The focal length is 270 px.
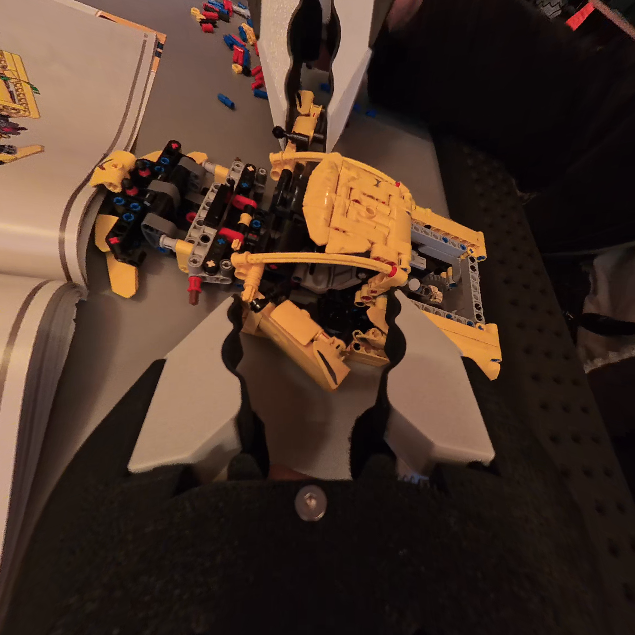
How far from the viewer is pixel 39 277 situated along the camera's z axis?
129 mm

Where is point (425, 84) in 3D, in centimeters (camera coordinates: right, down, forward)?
(11.4, -24.6, 28.1)

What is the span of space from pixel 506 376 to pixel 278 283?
0.622ft

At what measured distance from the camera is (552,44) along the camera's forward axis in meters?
0.259

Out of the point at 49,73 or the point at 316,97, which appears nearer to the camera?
the point at 49,73

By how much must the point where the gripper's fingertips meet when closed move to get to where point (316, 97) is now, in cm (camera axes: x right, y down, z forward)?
(-0.2, -21.8, 12.9)

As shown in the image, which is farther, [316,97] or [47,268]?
[316,97]

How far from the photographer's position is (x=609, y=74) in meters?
0.269

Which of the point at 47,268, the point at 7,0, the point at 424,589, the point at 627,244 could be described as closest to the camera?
the point at 424,589

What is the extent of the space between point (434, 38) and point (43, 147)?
0.326 meters

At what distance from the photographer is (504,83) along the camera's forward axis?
274 millimetres

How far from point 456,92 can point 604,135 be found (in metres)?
0.167

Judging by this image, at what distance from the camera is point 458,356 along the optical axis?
90 millimetres

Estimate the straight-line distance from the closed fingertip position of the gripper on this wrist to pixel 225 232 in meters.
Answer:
0.063

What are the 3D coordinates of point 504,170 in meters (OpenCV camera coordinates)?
(0.227, -0.178, 0.323)

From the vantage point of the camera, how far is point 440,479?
0.060 meters

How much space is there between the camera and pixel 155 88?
214 mm

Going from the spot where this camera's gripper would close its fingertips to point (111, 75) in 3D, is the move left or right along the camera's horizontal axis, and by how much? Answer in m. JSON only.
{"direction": "left", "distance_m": 0.156}

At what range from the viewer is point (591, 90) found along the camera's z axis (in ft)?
0.907

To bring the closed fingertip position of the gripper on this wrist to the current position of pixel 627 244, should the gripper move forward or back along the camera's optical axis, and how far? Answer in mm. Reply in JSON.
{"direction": "forward", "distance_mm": 150}

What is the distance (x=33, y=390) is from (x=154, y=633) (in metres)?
0.115

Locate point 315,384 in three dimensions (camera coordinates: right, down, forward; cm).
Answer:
(-0.2, 4.2, 16.7)

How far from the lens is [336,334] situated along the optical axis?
155 millimetres

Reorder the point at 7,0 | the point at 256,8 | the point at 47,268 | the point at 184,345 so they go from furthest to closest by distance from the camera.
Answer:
the point at 7,0
the point at 256,8
the point at 47,268
the point at 184,345

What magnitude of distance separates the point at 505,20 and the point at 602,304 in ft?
1.097

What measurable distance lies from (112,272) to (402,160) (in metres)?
0.294

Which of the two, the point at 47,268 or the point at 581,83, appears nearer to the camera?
the point at 47,268
